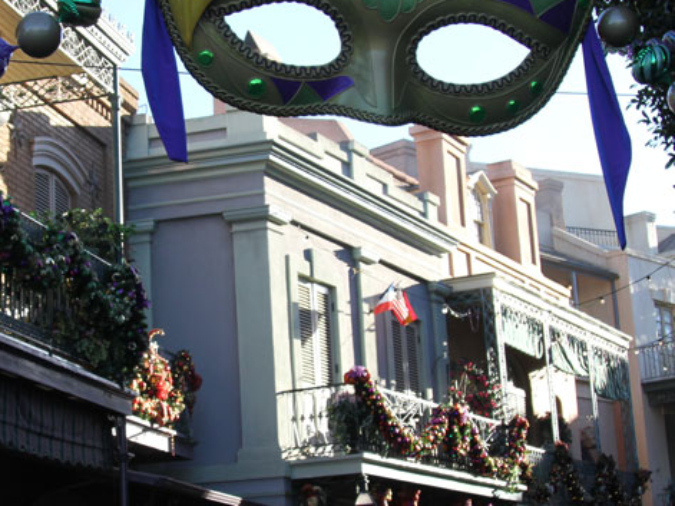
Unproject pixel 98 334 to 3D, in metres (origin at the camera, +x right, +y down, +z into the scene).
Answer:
(-2.22, 0.76, 14.28)

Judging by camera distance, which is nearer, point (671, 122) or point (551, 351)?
point (671, 122)

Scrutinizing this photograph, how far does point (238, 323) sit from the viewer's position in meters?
19.7

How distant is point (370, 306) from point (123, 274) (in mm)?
8305

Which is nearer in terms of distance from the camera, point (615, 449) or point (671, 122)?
point (671, 122)

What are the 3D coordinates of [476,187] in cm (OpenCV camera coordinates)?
(258, -123, 2914)

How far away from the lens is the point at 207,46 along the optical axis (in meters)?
8.09

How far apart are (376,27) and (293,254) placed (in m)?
12.2

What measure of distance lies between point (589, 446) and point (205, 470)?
39.8ft

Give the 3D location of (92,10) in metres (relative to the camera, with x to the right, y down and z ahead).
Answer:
(-1.38, -1.37, 8.66)

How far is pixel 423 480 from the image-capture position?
815 inches

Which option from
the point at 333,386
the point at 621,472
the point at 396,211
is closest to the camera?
the point at 333,386

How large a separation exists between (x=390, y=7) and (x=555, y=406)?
815 inches

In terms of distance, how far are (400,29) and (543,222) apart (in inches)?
1212

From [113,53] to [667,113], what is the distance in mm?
5892

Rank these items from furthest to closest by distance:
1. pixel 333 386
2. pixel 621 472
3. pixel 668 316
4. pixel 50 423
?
pixel 668 316 → pixel 621 472 → pixel 333 386 → pixel 50 423

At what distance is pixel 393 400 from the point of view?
820 inches

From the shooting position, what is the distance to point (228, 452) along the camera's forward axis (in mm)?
19502

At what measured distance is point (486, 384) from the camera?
24.2 m

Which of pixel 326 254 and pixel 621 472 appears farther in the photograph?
pixel 621 472

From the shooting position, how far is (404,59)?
329 inches

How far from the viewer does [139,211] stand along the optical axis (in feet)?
66.7

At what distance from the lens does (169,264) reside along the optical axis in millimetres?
20140
